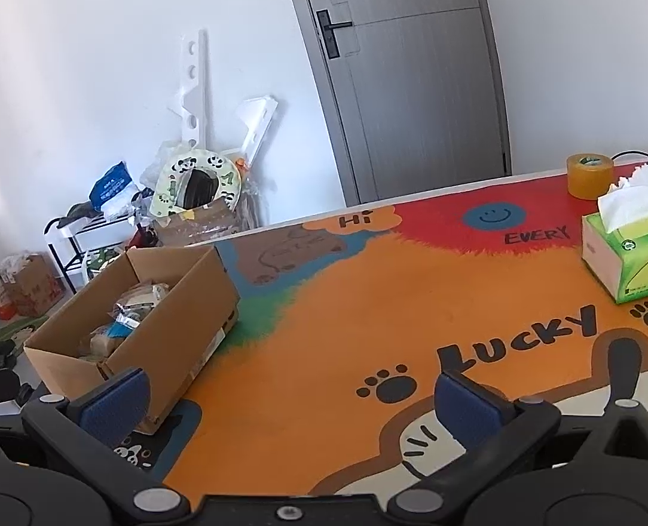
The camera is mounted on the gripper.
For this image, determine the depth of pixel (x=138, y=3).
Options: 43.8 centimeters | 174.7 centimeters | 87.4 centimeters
174.7 centimeters
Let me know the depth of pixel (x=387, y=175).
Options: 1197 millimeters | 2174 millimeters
2174 millimeters
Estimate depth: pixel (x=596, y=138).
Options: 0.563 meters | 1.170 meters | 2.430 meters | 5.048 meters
1.170 meters
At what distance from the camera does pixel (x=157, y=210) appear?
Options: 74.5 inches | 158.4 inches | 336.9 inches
74.5 inches
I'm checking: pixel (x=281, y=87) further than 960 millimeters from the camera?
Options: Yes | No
Yes
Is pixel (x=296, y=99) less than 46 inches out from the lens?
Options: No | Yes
No
